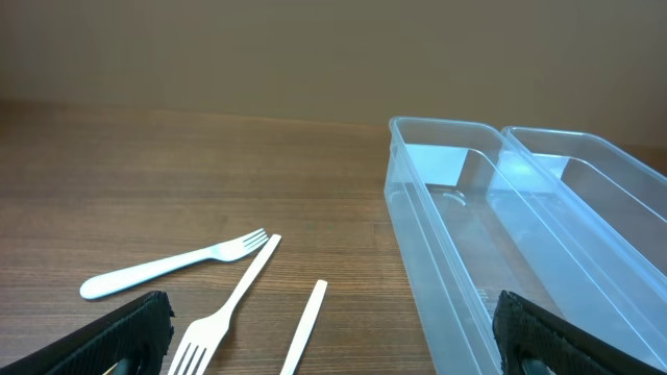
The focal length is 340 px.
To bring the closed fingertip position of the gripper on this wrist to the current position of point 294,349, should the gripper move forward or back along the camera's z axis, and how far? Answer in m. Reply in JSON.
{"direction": "forward", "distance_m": 0.159}

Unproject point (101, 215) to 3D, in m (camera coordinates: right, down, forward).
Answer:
(-0.246, 0.028, 0.355)

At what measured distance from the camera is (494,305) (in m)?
0.309

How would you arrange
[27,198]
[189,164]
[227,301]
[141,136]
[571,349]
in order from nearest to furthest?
[571,349]
[227,301]
[27,198]
[189,164]
[141,136]

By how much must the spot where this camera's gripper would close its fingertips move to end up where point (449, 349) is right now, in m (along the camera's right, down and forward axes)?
(0.079, 0.075, 0.131)

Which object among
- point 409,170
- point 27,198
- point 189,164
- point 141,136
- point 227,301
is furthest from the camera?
point 141,136

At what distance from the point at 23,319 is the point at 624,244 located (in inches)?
17.76

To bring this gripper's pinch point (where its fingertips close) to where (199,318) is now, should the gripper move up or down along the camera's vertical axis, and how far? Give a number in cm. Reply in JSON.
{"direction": "down", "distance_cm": 7.0}

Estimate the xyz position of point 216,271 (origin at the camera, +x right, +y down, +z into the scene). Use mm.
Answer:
(-108, 76, 310)

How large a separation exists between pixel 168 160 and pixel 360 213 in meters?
0.270

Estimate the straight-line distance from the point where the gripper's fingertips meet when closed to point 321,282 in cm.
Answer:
22.2

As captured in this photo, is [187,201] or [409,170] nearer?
[409,170]

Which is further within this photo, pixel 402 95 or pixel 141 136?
pixel 402 95

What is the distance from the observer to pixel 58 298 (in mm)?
270

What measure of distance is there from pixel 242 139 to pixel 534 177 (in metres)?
0.402

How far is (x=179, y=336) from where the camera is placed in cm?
25.5

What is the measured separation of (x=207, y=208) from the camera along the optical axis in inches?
15.08

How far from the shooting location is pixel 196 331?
24.2cm

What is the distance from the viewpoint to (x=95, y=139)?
1.592 ft

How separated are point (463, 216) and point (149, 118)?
0.510 meters

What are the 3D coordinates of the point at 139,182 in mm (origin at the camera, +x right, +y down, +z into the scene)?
(-237, -7, 409)

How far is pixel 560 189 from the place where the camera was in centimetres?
30.2

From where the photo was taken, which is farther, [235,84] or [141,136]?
[235,84]

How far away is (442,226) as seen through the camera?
23.7 centimetres

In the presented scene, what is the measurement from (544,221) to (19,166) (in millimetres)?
600

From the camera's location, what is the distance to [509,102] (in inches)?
24.15

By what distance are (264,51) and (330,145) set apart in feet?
0.617
